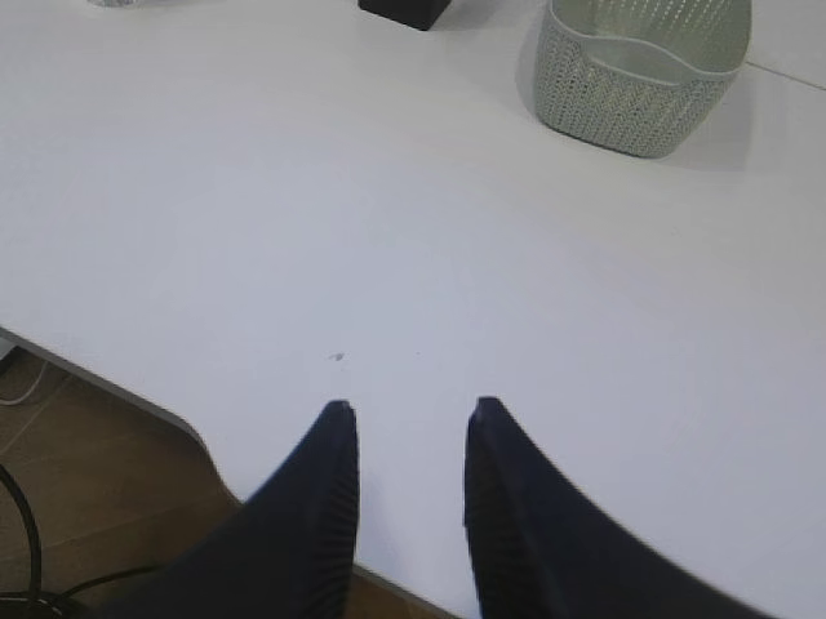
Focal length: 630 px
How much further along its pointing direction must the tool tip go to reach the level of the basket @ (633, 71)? 379 mm
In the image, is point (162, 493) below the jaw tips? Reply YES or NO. YES
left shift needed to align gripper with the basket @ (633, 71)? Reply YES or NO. NO
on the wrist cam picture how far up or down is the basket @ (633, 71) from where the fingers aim 23 mm up
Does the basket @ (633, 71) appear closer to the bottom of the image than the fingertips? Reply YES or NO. NO
